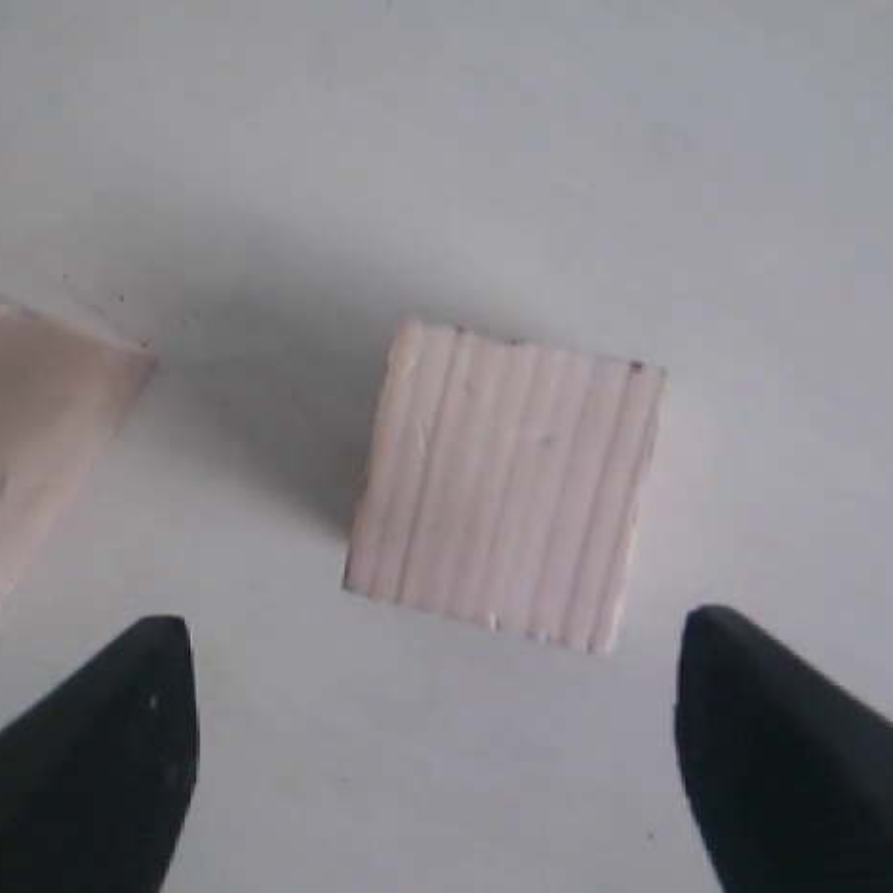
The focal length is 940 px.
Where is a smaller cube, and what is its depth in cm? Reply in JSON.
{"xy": [509, 482], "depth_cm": 16.1}
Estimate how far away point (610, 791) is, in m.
0.204
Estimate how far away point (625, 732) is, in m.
0.204
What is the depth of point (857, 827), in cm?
7.6
